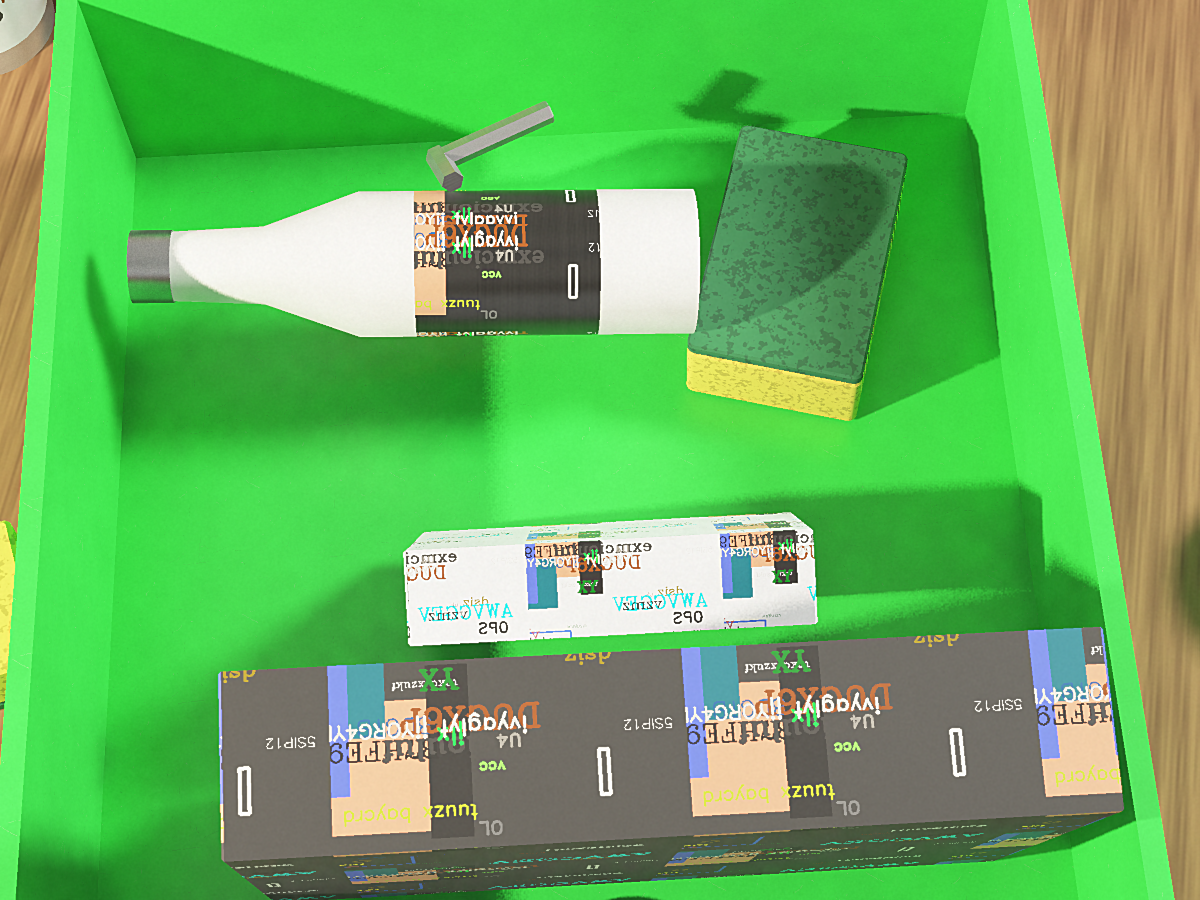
Prompt: Estimate the distance that separates the box at column 610, row 579 and the sponge at column 796, row 273.
Response: 18.6 centimetres

Prompt: Estimate the distance that separates the bottle at column 448, row 263 and the hex key at column 484, row 143.
Response: 6.1 centimetres

Prompt: So how far is the spot at column 246, row 420 from the spot at column 1114, row 138?
Response: 41.4 centimetres

Prompt: Q: distance between the spot at column 13, row 469 and the spot at column 409, row 868?
Response: 32.1 centimetres

Prompt: Quick one: depth of the spot at column 47, row 475?
Response: 84.9 centimetres

Prompt: What's the camera's distance to the box at column 610, row 579?
Response: 85.0 centimetres

Prompt: which one closer to camera, the bottle at column 448, row 263 or the spot at column 332, row 802?
Response: the spot at column 332, row 802

